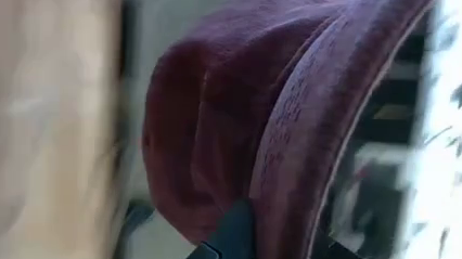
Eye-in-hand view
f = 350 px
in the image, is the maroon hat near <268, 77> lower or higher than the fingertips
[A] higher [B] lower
[A]
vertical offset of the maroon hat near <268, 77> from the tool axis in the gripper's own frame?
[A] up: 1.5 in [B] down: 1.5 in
[A]
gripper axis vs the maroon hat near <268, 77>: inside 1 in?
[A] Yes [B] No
[B]
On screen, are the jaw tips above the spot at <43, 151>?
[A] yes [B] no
[B]
